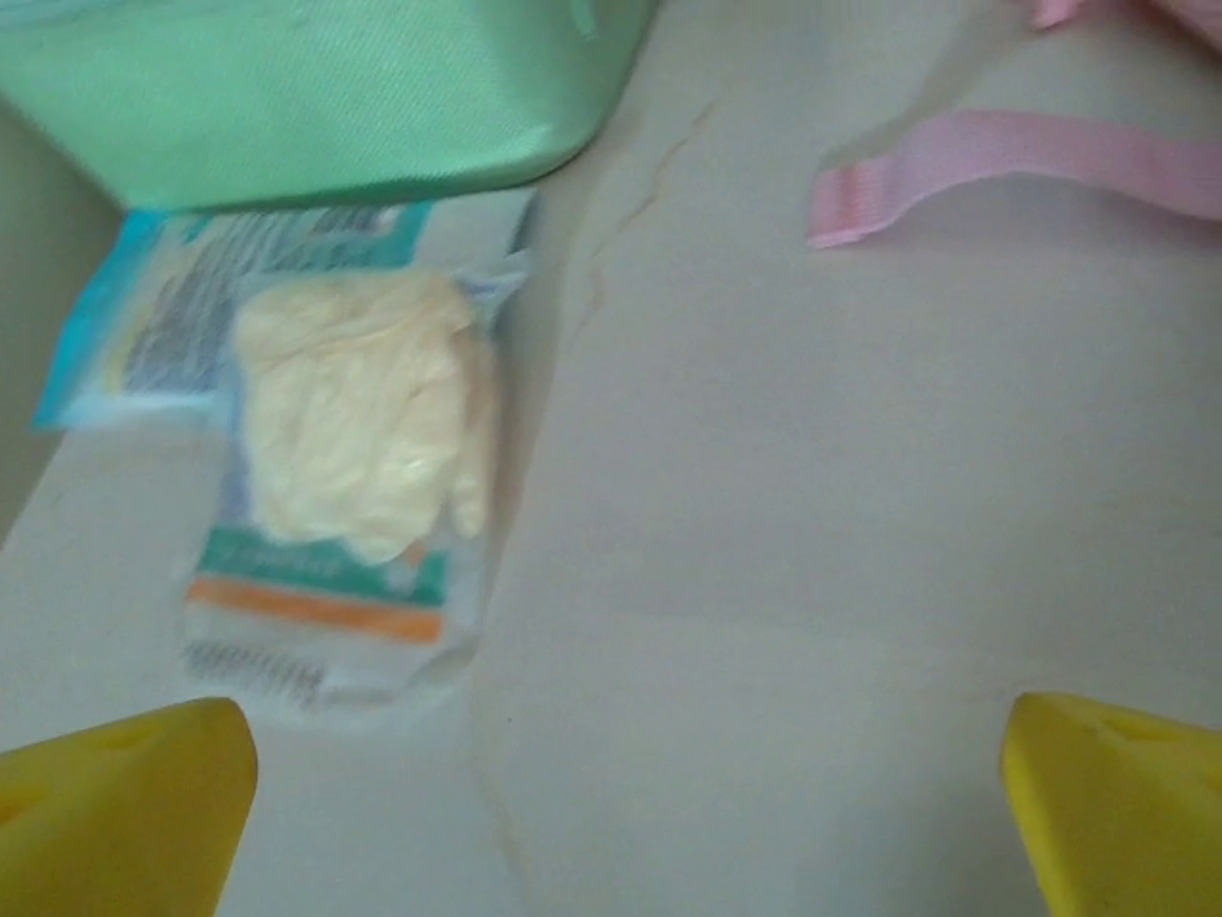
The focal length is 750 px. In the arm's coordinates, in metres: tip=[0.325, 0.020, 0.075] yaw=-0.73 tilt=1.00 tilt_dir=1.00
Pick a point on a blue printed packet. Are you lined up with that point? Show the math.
Blue printed packet: at (144, 325)
Going straight down, the gripper lands at: (705, 793)
Error right in the image ≈ -0.182 m
Error up in the image ≈ 0.152 m
Image right, in the arm's axes = (cos(yaw), sin(yaw)) = (cos(-0.73), sin(-0.73)) = (0.745, -0.667)
Image up, in the arm's axes = (-sin(yaw), cos(yaw)) = (0.667, 0.745)
Move = error right · image right + error up · image up = -0.182 · (0.745, -0.667) + 0.152 · (0.667, 0.745) = (-0.034, 0.235) m
Goal = tip + move = (0.325, 0.020) + (-0.034, 0.235) = (0.291, 0.255) m
Length of the move = √((-0.034)² + 0.235²) = 0.237 m
Lined up (within 0.02 m)? 0.237 ≥ 0.02, so no
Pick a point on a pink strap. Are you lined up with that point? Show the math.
Pink strap: at (1012, 161)
Going straight down, the gripper lands at: (705, 793)
Error right in the image ≈ 0.086 m
Error up in the image ≈ 0.129 m
Image right, in the arm's axes = (cos(yaw), sin(yaw)) = (cos(-0.73), sin(-0.73)) = (0.745, -0.667)
Image up, in the arm's axes = (-sin(yaw), cos(yaw)) = (0.667, 0.745)
Move = error right · image right + error up · image up = 0.086 · (0.745, -0.667) + 0.129 · (0.667, 0.745) = (0.150, 0.039) m
Goal = tip + move = (0.325, 0.020) + (0.150, 0.039) = (0.475, 0.059) m
Length of the move = √(0.150² + 0.039²) = 0.155 m
Lined up (within 0.02 m)? 0.155 ≥ 0.02, so no
